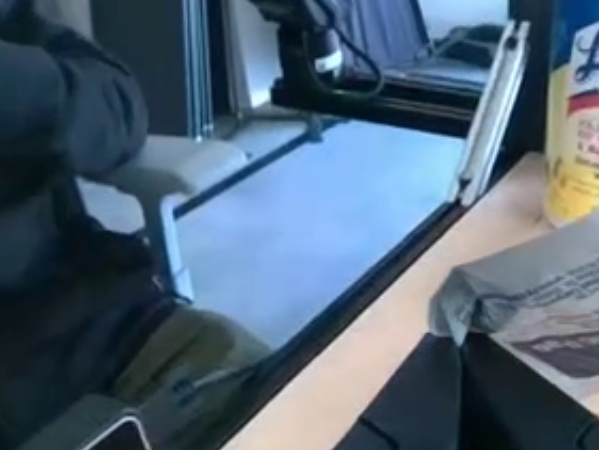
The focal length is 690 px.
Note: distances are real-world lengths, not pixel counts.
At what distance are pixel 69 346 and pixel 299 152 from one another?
1.995 m

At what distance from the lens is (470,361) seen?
8.9 centimetres

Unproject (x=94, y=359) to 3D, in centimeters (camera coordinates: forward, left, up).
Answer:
(65.6, 18.2, -12.2)

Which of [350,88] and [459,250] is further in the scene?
[350,88]

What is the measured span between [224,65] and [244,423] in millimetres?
2452

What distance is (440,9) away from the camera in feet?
9.754

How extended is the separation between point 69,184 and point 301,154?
1.944 metres

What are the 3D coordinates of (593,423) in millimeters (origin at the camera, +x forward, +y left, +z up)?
(69, -31, -21)

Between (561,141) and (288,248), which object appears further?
(288,248)

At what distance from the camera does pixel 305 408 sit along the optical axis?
34.8 cm

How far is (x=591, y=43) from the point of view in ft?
1.228

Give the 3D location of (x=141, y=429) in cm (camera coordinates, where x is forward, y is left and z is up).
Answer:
(29.1, 6.3, -8.4)

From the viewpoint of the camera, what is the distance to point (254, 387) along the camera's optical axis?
36.7 centimetres

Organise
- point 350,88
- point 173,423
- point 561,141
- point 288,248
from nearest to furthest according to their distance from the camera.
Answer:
point 173,423 → point 561,141 → point 350,88 → point 288,248

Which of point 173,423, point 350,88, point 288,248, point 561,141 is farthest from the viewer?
point 288,248

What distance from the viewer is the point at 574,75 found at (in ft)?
1.287

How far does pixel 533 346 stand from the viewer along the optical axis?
108 millimetres

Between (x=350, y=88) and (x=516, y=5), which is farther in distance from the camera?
(x=350, y=88)

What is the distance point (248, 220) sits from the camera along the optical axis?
2170 millimetres

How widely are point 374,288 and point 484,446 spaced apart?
35.0 centimetres

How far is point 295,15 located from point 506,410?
0.617m

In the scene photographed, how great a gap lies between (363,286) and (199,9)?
2.168 m

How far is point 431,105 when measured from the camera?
63.9 cm
